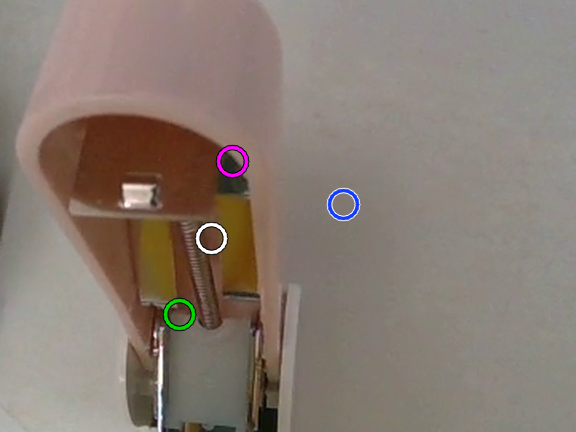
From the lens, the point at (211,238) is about 7.3 centimetres away.
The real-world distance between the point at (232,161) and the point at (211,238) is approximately 1.5 centimetres.
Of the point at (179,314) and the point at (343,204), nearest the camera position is the point at (179,314).
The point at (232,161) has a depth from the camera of 6.1 centimetres.
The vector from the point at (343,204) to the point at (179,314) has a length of 3.9 centimetres.
